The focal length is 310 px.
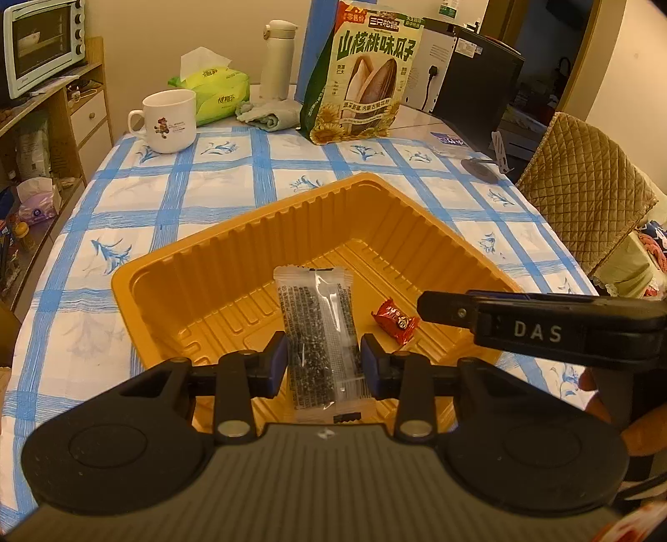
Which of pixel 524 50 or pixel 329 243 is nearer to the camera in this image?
pixel 329 243

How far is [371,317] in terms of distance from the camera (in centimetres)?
27.6

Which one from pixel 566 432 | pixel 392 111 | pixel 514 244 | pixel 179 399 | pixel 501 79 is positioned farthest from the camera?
pixel 501 79

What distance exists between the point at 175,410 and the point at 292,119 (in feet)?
1.696

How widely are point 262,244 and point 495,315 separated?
19.1cm

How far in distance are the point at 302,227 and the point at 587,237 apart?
877 mm

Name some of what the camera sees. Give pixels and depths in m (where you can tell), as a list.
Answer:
- clear seed packet (318, 333)
- toaster oven (40, 45)
- green tissue pack (212, 94): 0.459 m
- sunflower seed bag (362, 70): 0.420 m
- white mug (168, 121): 0.366 m
- blue-checked cloth (217, 195): 0.355 m

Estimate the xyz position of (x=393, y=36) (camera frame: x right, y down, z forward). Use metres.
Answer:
(0.109, -0.363, 0.391)

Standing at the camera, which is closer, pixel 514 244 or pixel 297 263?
pixel 297 263

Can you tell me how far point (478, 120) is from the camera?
92.0 centimetres

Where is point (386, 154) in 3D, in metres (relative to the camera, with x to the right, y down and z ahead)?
(0.107, -0.191, 0.513)

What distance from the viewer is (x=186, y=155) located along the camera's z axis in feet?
1.352

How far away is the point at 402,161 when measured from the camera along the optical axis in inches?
19.87

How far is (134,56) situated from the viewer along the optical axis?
2.646 ft

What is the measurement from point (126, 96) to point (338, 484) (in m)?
1.373

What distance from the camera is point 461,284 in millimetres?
276

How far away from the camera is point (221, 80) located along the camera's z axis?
0.470 metres

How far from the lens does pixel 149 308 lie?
19.3cm
